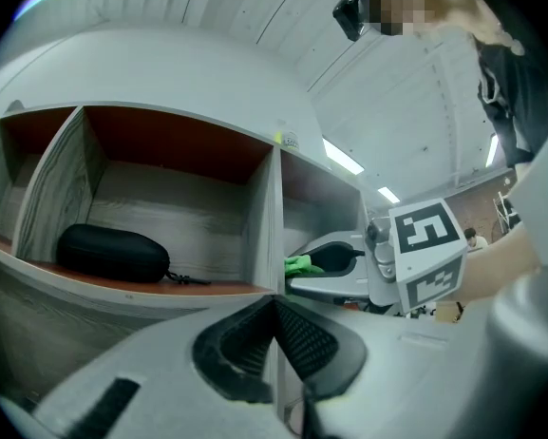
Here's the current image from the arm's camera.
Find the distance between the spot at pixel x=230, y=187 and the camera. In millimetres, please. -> 297 millimetres, roughly.
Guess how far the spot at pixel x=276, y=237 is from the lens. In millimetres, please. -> Close to 168 millimetres.
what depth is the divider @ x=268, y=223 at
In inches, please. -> It's 7.4 inches away.
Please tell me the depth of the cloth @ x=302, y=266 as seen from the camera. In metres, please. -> Its depth is about 0.165 metres.
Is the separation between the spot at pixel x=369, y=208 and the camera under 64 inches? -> nope
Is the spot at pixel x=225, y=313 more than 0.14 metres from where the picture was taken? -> nope
